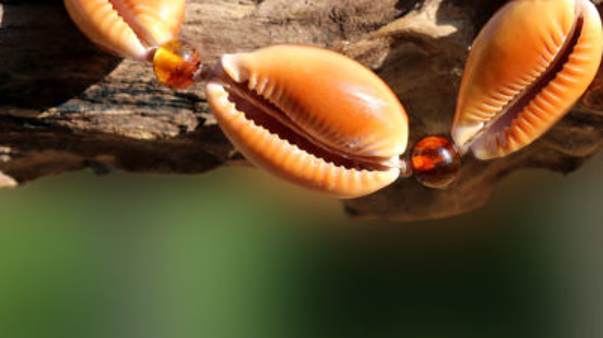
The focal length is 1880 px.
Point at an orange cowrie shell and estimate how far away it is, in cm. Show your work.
Location: (312, 117)
Edges: (217, 77), (399, 156)
Apparent span = sqrt((399 - 217)^2 + (156 - 77)^2) = 198 px
True span: about 2.2 cm
Depth = focal length * true span / apparent span = 1880 * 2.2 / 198 = 20.9 cm
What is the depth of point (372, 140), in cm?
20.7
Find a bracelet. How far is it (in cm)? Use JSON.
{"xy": [322, 84], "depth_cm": 20.7}
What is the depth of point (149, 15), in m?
0.21
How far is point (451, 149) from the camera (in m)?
0.21
